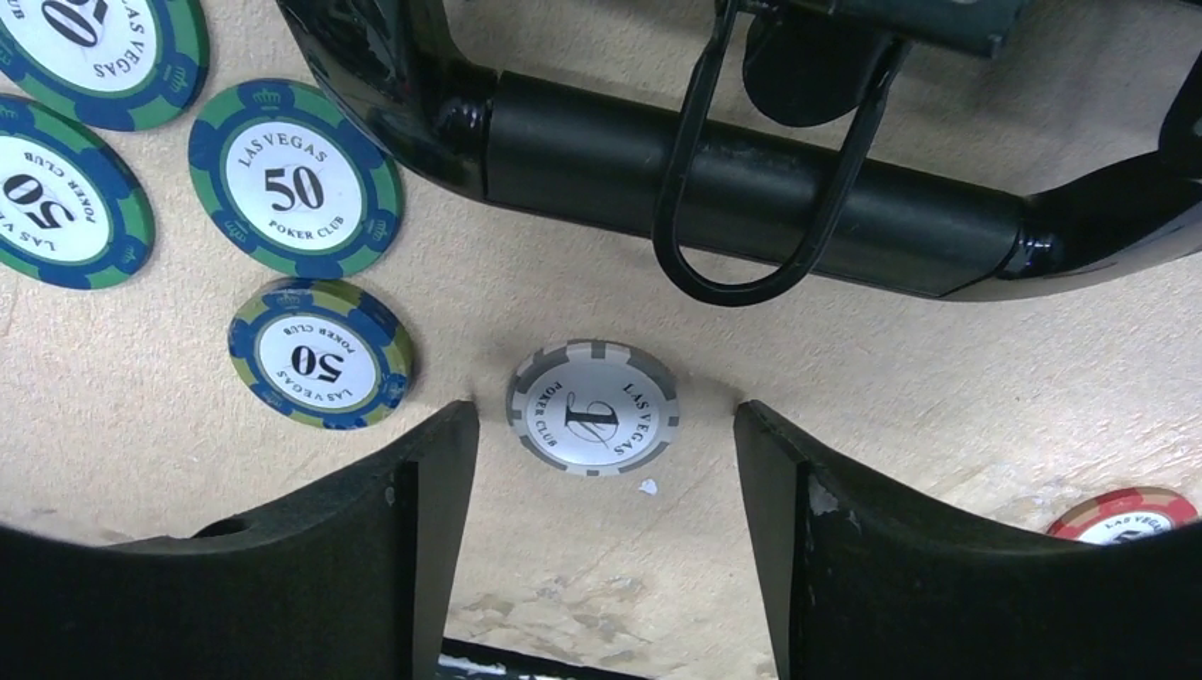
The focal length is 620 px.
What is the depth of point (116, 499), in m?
0.176
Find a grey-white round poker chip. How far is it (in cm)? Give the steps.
Pixel: (593, 407)
Opposite edges: (508, 408), (678, 408)
Size in pixels = 678 - 508 = 170 px
Real size ~ 4.1 cm
Depth = focal length * real size / size in pixels = 620 * 4.1 / 170 = 15.0 cm
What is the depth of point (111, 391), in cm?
15.3
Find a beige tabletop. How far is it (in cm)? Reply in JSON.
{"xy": [922, 411], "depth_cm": 15.3}
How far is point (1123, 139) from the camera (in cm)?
11.5
